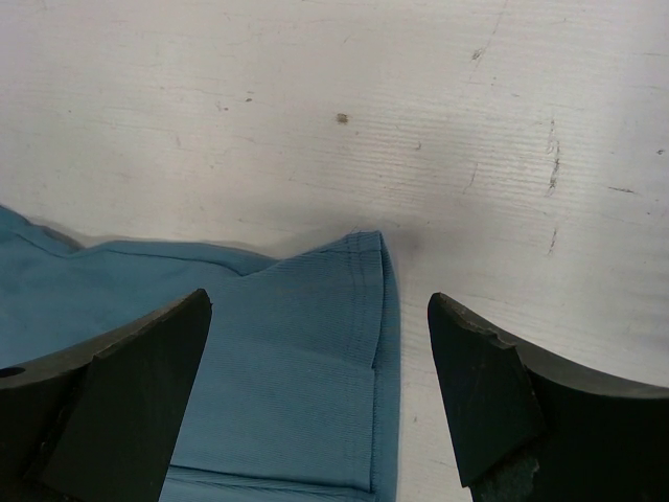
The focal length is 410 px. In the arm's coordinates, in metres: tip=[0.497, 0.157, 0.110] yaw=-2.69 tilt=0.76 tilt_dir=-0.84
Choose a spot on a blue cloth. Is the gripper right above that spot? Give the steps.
Blue cloth: pixel (291, 418)
Where the gripper would land: (362, 263)
Offset right in the image: about -0.048 m
Offset up in the image: about -0.108 m
Image right, in the arm's axes = (cos(yaw), sin(yaw)) = (cos(-2.69), sin(-2.69)) = (-0.900, -0.436)
Image up, in the arm's axes = (-sin(yaw), cos(yaw)) = (0.436, -0.900)
Move = offset right * image right + offset up * image up = -0.048 * (-0.900, -0.436) + (-0.108) * (0.436, -0.900) = (-0.004, 0.118) m
New position = tip + move = (0.497, 0.157) + (-0.004, 0.118) = (0.493, 0.275) m
Distance to move = sqrt((-0.004)^2 + 0.118^2) = 0.118 m
Lined up (within 0.02 m)? 0.118 >= 0.02, so no
